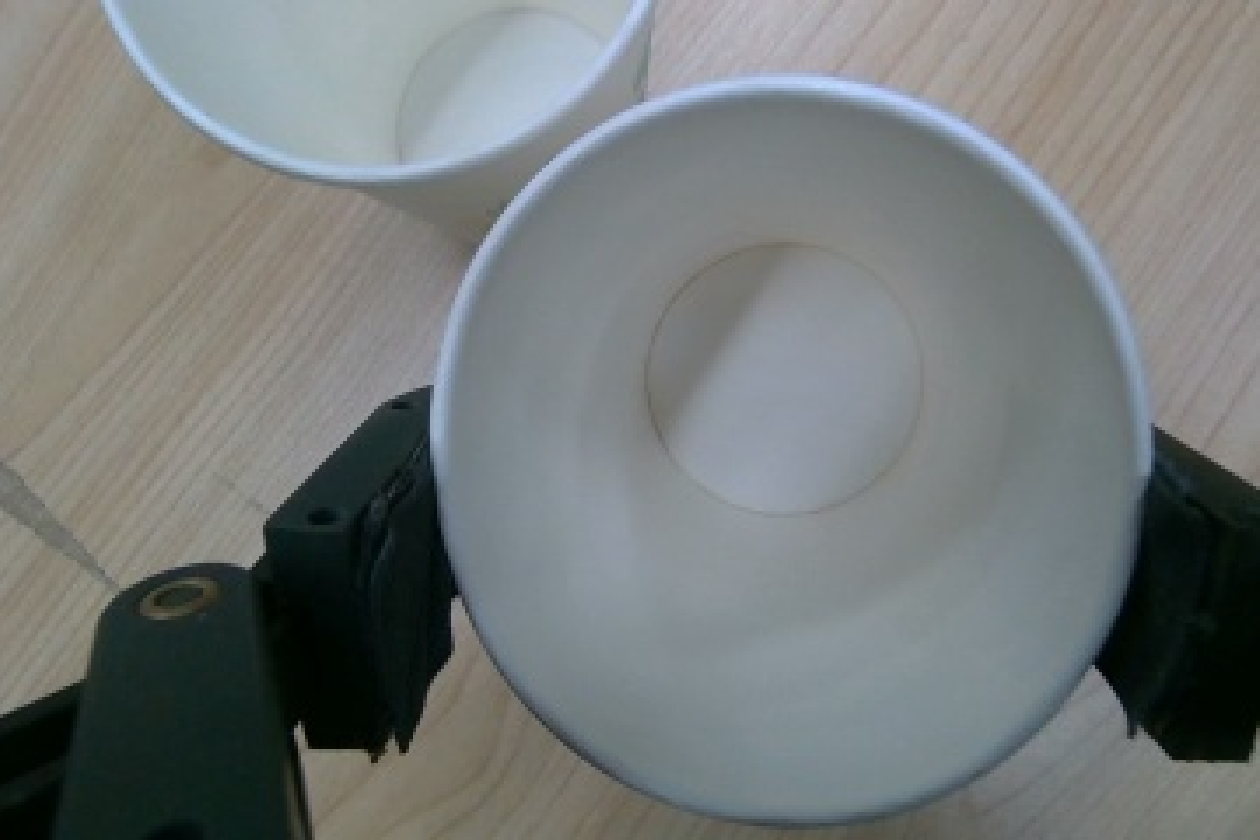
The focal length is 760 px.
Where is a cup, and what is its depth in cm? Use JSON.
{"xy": [792, 411], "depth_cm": 13.3}
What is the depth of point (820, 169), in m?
0.090
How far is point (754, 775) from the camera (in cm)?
7.9
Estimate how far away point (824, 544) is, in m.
0.120
